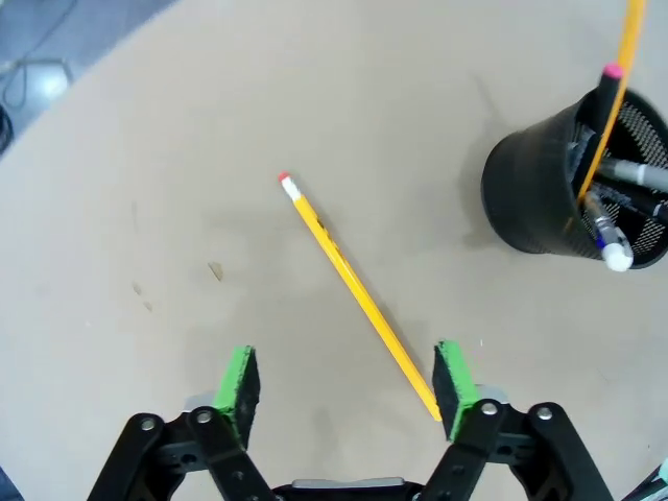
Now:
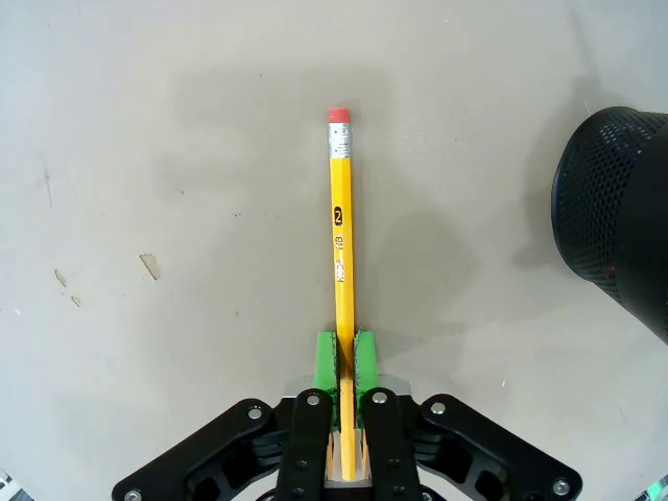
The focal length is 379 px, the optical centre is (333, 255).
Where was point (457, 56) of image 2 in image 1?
[405, 119]
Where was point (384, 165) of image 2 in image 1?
[368, 190]
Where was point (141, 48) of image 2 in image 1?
[210, 125]
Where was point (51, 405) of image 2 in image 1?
[104, 413]
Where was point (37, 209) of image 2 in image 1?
[122, 235]
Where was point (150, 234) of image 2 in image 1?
[216, 247]
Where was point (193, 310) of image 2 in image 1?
[245, 302]
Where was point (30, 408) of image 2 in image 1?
[81, 421]
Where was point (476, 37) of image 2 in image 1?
[415, 106]
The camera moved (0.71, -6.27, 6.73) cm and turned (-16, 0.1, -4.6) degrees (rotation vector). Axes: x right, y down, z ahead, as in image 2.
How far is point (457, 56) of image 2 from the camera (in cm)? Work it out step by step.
Same point in image 1: (405, 119)
Lens distortion: too large to triangulate
Depth by eye ≈ 11.8 cm
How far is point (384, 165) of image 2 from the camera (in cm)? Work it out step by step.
Same point in image 1: (368, 190)
Lens distortion: small
With the camera's turn undone = (368, 190) rotated by (16, -0.1, 4.6) degrees = (381, 76)
Parallax in y = 76 - 165 = -89 px
Pixels from centre = 76 - 255 = -179 px
Depth = (focal length × move down - pixels from centre × move ahead) / parallax = (379 × (-6.27) - (-179) × 6.73) / (-89) = (-2376.33 - (-1204.67)) / (-89) = -1171.66 / (-89) = 13.2 cm
